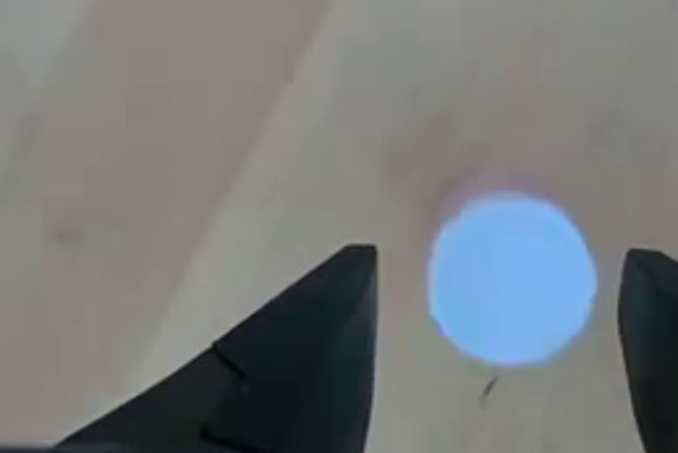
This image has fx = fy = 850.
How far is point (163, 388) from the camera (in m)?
0.068
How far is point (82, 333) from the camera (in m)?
0.196
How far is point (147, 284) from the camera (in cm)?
19.5
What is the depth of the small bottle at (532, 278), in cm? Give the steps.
Actual span ≈ 2.6 cm
Edge pixels: (428, 278), (595, 278)
Span in pixels = 595 − 428 = 167 px
Distance from the camera = focal length × actual span ÷ span in pixels = 850 × 2.6 ÷ 167 = 13.2 cm
